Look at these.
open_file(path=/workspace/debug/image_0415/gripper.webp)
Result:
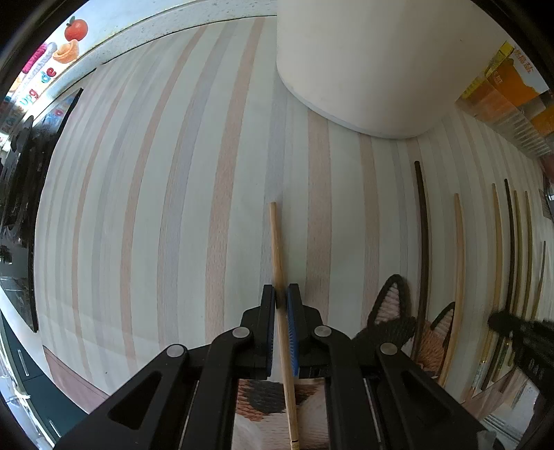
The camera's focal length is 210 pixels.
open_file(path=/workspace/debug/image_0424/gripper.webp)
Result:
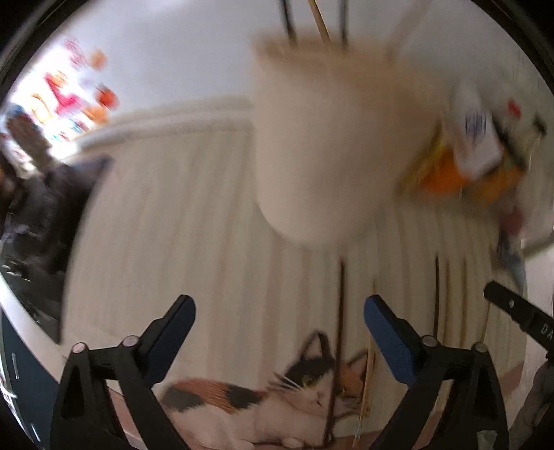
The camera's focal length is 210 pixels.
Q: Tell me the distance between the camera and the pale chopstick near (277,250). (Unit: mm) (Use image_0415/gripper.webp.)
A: Approximately 136 mm
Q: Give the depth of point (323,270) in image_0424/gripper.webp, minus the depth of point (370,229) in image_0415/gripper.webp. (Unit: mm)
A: 110 mm
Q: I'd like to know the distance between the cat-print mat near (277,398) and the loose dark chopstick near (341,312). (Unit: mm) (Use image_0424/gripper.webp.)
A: Approximately 133 mm
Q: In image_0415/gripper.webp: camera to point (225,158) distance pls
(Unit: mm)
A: Approximately 156 mm
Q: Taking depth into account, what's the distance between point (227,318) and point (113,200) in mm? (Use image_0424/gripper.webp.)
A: Approximately 290 mm
